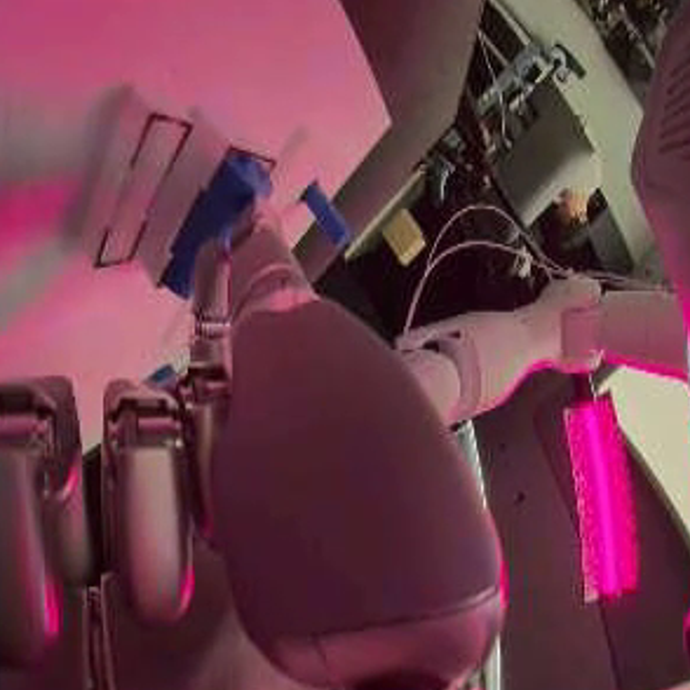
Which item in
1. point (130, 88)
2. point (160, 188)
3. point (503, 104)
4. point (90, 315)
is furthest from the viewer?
point (503, 104)

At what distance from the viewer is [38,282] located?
80 mm

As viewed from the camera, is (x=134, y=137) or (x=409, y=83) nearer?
(x=134, y=137)

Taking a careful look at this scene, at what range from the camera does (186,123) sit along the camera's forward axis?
8.2 cm

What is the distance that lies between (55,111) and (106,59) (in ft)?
0.06

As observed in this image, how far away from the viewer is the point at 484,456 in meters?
3.11

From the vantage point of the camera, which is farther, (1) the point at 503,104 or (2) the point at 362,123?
(1) the point at 503,104

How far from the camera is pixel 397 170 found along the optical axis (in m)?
0.51

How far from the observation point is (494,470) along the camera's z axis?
2.88 metres

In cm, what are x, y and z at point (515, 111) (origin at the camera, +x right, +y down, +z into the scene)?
(84.9, -85.2, 127.2)

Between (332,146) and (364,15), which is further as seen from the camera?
(332,146)

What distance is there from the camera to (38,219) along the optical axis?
65mm

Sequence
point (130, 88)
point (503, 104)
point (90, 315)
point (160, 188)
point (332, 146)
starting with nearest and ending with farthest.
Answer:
point (130, 88) < point (160, 188) < point (90, 315) < point (332, 146) < point (503, 104)

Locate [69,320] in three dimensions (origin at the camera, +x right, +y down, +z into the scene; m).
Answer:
(-0.127, -0.010, 0.109)

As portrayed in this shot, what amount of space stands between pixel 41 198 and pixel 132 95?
39 mm

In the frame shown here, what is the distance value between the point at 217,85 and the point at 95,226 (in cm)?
6.3

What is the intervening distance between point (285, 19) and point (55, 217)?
104 mm

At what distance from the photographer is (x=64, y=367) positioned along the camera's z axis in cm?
12.6

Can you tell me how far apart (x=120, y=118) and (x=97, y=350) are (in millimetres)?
129

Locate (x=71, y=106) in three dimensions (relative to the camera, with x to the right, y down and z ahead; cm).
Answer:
(-7.0, -5.4, 5.4)

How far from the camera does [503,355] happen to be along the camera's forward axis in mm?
410

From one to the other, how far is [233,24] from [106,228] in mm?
72

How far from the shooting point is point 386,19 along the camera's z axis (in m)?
0.15
